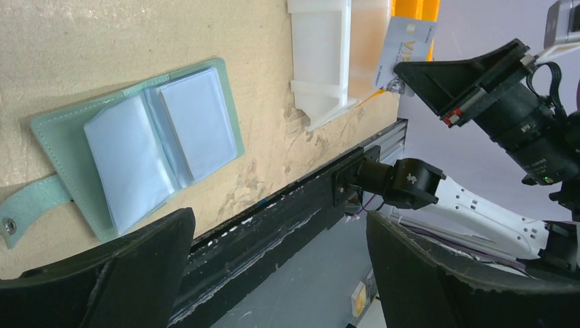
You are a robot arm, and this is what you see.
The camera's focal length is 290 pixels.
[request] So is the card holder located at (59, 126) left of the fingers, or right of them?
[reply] Pretty sure it's left.
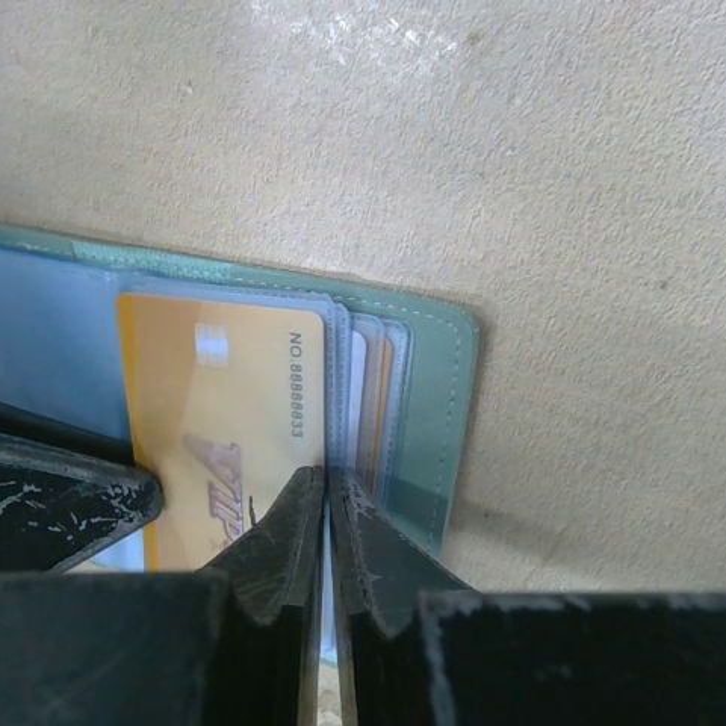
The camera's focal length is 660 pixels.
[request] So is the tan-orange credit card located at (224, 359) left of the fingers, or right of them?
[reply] Pretty sure it's left.
